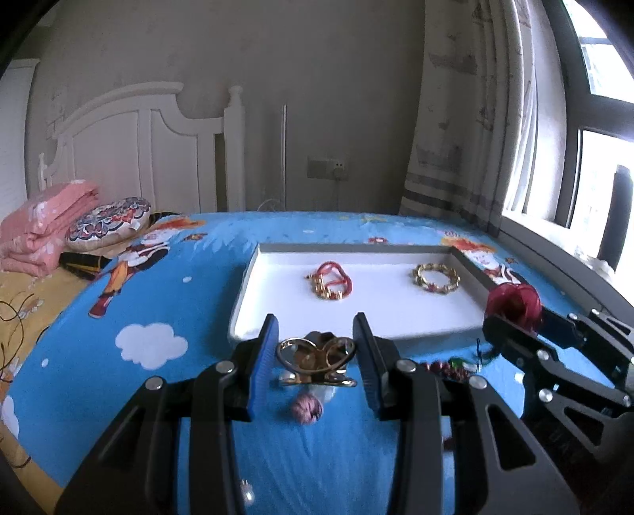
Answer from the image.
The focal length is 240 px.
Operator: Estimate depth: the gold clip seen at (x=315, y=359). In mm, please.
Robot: 110 millimeters
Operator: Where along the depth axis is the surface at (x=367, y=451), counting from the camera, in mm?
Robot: 120 millimeters
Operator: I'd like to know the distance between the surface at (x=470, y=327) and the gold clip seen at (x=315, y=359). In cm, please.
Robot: 15.6 centimeters
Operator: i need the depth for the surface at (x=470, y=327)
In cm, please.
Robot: 18.2 centimeters
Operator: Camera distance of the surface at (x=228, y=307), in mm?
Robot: 249 millimeters
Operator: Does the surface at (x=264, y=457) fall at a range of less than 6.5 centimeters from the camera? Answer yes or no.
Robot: No
